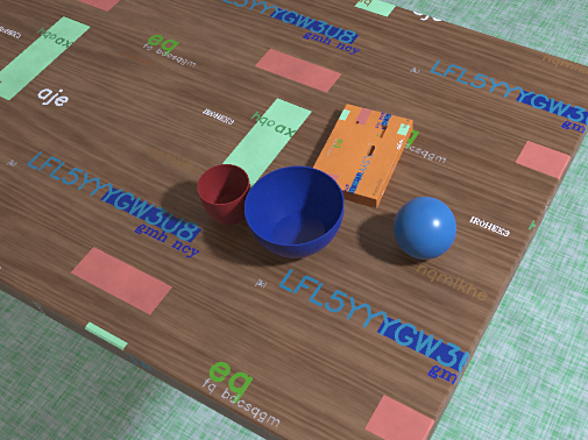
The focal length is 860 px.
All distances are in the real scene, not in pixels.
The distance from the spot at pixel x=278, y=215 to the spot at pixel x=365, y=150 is 13.0 cm.
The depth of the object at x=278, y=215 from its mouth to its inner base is 5.4 cm.
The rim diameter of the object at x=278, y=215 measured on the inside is 10.4 cm.
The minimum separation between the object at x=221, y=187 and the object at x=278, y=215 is 0.5 cm.
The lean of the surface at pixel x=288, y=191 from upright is 26 degrees.
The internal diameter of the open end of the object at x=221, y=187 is 5.5 cm.
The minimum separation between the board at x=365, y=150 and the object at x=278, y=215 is 1.9 cm.
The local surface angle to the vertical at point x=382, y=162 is 90 degrees.
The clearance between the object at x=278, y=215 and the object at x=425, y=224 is 5.4 cm.
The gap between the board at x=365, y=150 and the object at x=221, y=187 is 6.7 cm.
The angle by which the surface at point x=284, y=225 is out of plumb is 88 degrees.
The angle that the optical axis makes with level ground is 53 degrees.
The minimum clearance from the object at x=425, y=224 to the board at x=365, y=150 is 4.2 cm.
